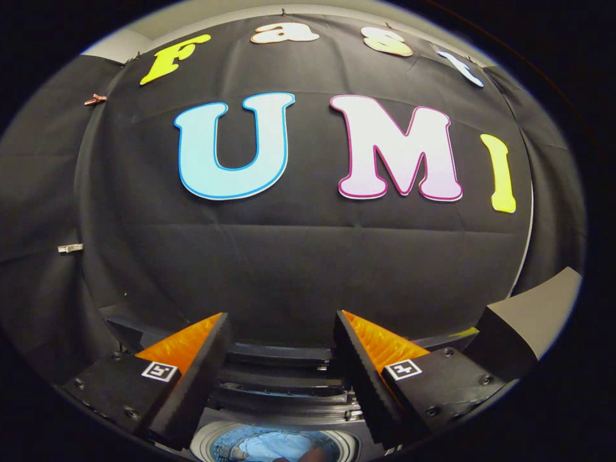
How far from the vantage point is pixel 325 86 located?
0.434 meters

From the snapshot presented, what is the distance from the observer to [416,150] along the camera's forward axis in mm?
457

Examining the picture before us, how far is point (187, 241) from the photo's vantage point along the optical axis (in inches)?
19.00

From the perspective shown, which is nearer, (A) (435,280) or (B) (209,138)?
(B) (209,138)

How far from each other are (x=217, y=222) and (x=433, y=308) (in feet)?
2.197

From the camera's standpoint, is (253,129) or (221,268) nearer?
(253,129)

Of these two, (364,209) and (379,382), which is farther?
(364,209)

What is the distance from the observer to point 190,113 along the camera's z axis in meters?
0.439

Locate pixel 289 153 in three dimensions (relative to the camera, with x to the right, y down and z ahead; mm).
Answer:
(-39, -208, 460)

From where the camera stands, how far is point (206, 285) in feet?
1.638

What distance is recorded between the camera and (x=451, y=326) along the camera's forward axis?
52.2 cm

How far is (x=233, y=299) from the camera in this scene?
1.657ft

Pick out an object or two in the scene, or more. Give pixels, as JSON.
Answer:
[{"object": "washer drum", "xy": [203, 443]}, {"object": "raised lid", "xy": [530, 317]}]

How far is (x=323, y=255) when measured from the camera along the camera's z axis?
0.491 metres

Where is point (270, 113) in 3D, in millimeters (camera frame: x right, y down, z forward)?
(-84, -338, 443)

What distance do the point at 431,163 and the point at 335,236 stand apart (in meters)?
0.347

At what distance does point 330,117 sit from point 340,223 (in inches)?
12.02

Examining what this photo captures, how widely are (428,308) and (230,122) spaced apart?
80.7 centimetres
